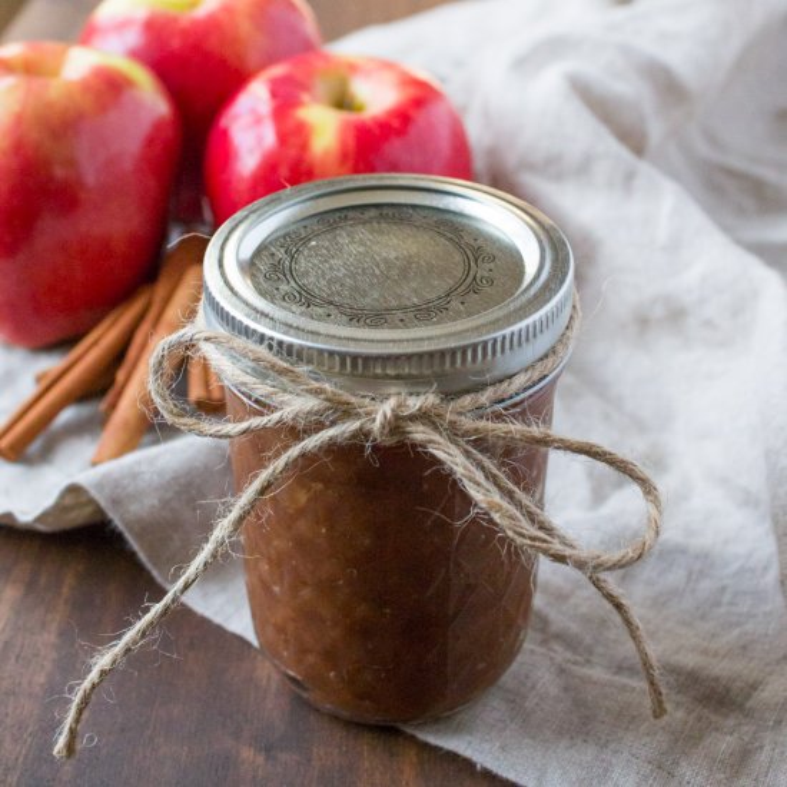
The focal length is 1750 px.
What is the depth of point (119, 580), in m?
0.430
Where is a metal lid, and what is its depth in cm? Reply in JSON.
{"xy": [392, 281], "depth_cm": 35.7}
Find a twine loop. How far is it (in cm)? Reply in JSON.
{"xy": [381, 428], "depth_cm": 32.4}
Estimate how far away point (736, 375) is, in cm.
47.5
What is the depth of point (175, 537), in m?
0.435
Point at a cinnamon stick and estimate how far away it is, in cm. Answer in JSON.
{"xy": [136, 384], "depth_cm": 46.6}
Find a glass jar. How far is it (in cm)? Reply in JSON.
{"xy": [389, 511], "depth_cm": 34.7}
